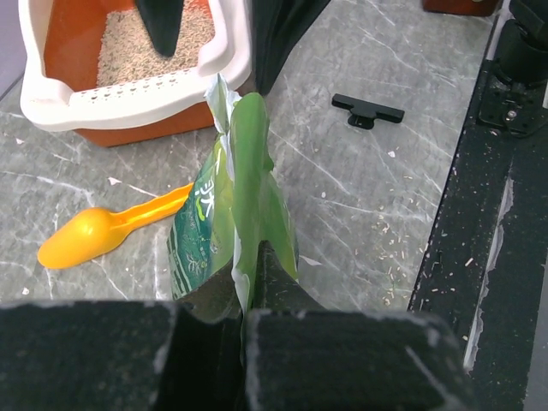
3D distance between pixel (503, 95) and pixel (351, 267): 31 centimetres
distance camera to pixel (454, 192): 40 centimetres
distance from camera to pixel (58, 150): 51 centimetres
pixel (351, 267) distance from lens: 38 centimetres
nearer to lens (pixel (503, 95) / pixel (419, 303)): pixel (419, 303)
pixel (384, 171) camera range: 43 centimetres
